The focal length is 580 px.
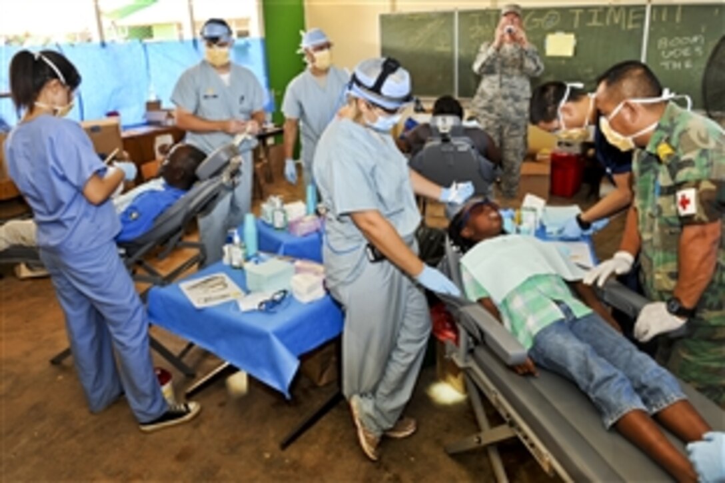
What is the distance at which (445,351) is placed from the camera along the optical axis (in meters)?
2.29

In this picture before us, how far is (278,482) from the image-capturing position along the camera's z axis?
204 centimetres

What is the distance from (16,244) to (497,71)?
363cm

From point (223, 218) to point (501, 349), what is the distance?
6.37 ft

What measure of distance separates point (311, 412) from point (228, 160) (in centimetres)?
115

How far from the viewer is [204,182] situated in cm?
257

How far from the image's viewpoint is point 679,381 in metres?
1.70

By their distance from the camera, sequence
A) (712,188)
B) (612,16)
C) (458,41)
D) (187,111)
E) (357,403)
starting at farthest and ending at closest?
(458,41) > (612,16) > (187,111) > (357,403) > (712,188)

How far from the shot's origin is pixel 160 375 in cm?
241

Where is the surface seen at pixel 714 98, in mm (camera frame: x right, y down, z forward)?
(1717, -697, 2848)

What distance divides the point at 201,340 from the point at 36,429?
951mm

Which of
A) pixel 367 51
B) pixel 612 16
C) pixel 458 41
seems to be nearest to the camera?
pixel 612 16

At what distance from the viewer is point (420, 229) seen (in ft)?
9.00

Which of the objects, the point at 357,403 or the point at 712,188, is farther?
the point at 357,403

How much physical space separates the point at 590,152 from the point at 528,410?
4.03 meters

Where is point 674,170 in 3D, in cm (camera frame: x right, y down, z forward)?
(85, -19, 159)

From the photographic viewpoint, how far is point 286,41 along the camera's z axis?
6.67 meters

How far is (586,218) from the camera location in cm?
237

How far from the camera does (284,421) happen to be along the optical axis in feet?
7.77

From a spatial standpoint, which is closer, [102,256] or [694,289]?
[694,289]

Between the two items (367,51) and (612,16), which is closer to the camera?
(612,16)

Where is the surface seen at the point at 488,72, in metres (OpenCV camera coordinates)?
(1.03, -1.39, 4.77)

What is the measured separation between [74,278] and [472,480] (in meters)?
1.58
